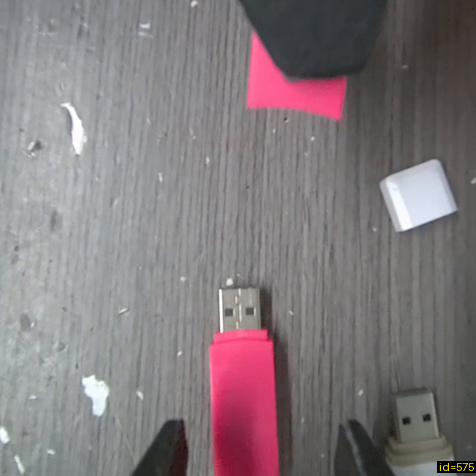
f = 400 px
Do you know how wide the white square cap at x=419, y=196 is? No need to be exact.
Somewhere near 2 cm.
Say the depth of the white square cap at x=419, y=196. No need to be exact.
Roughly 12 cm from the viewpoint.
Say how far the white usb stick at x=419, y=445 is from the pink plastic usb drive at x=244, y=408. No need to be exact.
Around 5 cm, point to point.
